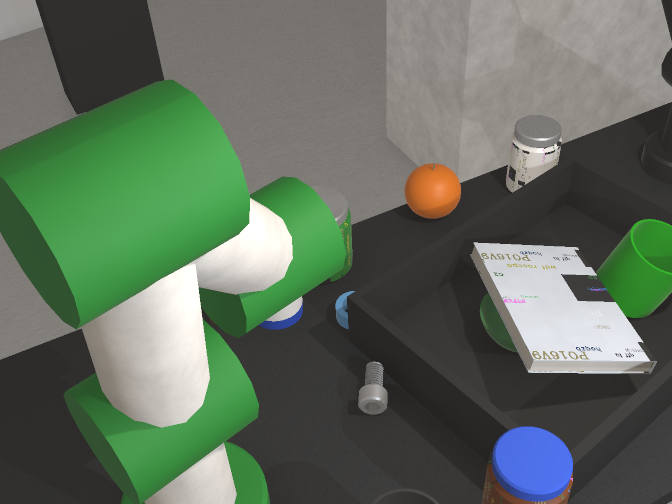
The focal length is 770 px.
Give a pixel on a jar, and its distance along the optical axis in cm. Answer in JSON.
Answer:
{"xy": [532, 149], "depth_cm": 103.8}

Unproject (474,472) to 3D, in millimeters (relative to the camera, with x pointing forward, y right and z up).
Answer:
(779, 140, -222)

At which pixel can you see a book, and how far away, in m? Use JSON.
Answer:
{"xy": [559, 311], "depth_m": 0.843}

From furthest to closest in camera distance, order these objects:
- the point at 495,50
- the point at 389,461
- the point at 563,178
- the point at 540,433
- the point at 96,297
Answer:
the point at 495,50
the point at 563,178
the point at 389,461
the point at 540,433
the point at 96,297

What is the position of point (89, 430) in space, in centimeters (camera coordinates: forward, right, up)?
(60.8, -19.3, -14.0)

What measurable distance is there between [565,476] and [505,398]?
212mm

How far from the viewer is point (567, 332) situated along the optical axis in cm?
81.4

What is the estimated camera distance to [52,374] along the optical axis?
89.9 centimetres

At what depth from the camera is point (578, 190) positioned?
1051 millimetres

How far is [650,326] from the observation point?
90.7 centimetres

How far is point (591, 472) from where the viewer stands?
75.1cm

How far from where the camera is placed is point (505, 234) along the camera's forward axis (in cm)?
101.1

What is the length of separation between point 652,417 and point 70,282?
2.085 ft

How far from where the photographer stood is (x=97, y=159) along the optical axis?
1.343ft

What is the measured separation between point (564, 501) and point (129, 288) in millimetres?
415

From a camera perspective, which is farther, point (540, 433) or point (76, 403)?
point (540, 433)

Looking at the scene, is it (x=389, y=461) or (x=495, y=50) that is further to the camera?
(x=495, y=50)

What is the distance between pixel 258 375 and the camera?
0.88 metres

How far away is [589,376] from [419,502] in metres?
0.29
